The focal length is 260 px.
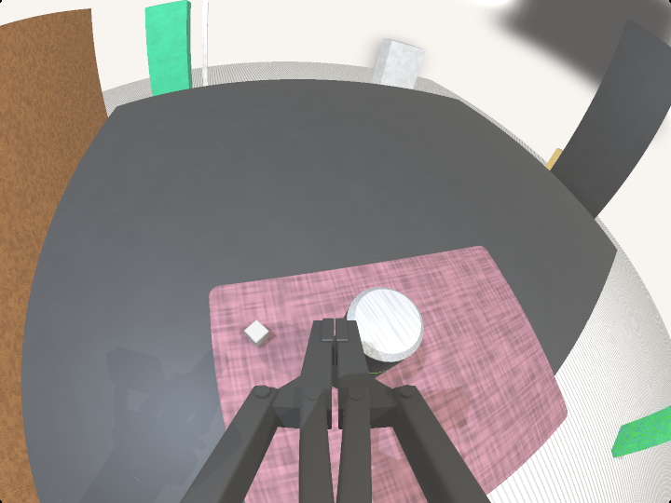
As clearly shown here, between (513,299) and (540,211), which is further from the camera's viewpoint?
(540,211)

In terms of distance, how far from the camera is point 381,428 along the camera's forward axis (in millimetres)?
223

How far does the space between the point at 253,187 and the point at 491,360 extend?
0.453 meters

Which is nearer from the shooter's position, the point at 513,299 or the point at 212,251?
the point at 212,251

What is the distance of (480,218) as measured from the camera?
485mm

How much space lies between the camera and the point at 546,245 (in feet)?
1.604

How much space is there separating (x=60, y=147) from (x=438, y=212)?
35.72 inches

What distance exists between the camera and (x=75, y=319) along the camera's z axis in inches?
8.38

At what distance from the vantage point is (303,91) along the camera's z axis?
0.774 metres

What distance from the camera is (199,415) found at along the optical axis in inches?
7.86

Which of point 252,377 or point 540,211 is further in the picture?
point 540,211

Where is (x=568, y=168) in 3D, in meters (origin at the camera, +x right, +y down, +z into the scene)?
(1.064, -0.380, 0.801)

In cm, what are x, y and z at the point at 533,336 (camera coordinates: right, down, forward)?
(32.1, 13.8, 32.0)

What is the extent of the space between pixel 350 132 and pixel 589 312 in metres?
0.736

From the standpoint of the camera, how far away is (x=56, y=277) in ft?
0.764

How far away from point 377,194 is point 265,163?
0.726ft

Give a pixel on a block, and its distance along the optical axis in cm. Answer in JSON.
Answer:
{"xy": [257, 333], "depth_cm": 24.9}

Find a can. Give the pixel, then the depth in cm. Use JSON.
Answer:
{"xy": [384, 329], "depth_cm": 15.3}

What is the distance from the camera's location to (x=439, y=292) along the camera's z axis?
344 mm
